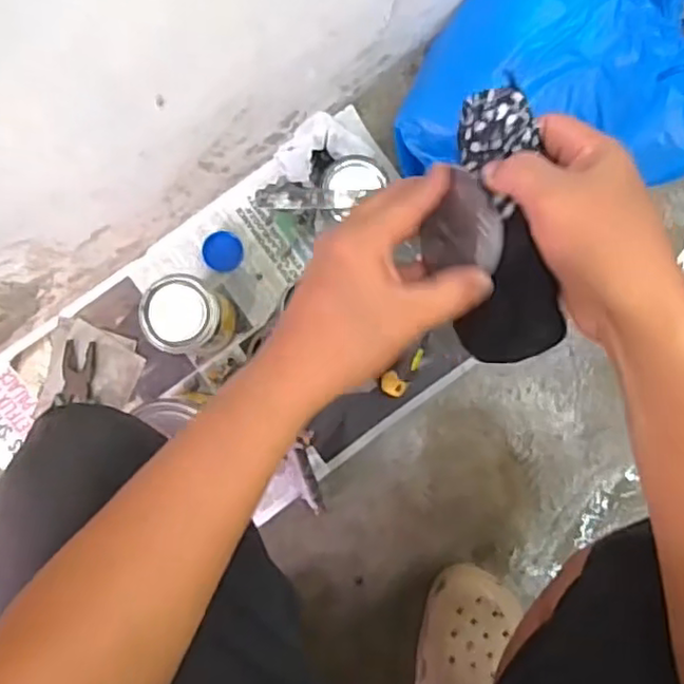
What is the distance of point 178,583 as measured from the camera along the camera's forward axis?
350 mm

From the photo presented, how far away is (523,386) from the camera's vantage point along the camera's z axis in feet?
2.520

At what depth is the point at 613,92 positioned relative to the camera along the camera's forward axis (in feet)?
2.040

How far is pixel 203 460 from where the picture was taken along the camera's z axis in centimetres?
36.2

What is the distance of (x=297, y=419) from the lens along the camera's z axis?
380mm

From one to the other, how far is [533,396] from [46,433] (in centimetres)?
52.3

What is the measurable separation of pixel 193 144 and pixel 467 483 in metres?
0.463

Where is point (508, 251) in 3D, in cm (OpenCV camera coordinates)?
(9.6, -5.2, 39.3)

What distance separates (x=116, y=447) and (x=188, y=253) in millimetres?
365

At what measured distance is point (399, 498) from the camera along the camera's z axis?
766mm

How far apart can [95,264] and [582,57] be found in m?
0.510

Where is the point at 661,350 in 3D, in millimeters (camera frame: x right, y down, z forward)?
(151, 4, 323)

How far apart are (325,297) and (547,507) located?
49.7 centimetres

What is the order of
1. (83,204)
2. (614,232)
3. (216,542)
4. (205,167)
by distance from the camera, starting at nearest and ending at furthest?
1. (614,232)
2. (216,542)
3. (83,204)
4. (205,167)

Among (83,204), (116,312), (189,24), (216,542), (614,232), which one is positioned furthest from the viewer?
(116,312)

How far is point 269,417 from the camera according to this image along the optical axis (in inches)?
14.78

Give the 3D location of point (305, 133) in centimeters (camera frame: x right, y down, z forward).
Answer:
(-3.9, -22.1, 72.6)

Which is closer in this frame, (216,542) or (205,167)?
(216,542)

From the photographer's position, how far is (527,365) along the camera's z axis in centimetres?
76.5

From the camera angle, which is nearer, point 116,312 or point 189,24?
point 189,24

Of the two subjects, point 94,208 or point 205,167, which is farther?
point 205,167

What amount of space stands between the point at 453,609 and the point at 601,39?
1.904 ft

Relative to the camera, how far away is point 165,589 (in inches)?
13.59
